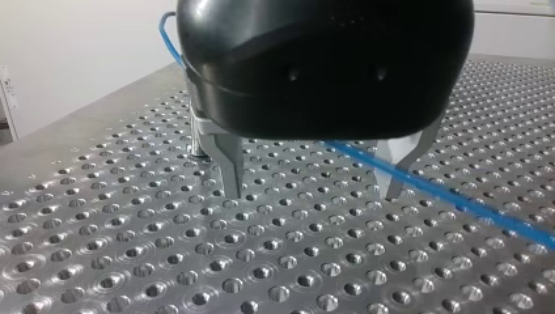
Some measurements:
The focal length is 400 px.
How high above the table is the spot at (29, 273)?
Roughly 0.000 meters
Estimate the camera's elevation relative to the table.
Roughly 0.123 meters
